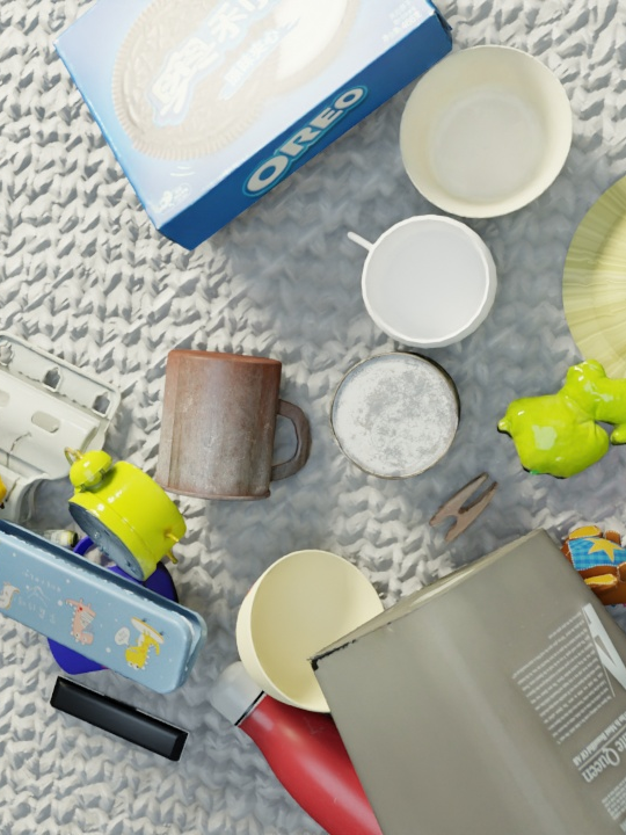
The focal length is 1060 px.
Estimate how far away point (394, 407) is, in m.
0.742
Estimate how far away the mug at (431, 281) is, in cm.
76.9
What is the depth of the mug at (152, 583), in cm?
85.3
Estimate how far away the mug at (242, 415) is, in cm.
81.1
